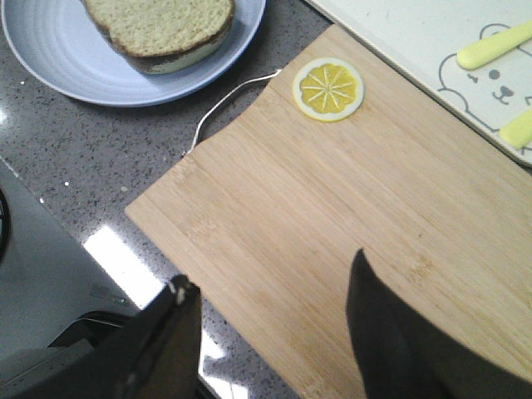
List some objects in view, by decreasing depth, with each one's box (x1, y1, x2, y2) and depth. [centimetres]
white tray: [306, 0, 532, 167], 37.2 cm
blue plate: [2, 0, 266, 107], 37.1 cm
yellow knife handle: [457, 20, 532, 70], 35.9 cm
yellow knife handle: [499, 109, 532, 150], 33.7 cm
lemon slice: [293, 57, 364, 122], 33.6 cm
bread slice: [81, 0, 235, 74], 31.6 cm
wooden cutting board: [126, 26, 532, 399], 30.6 cm

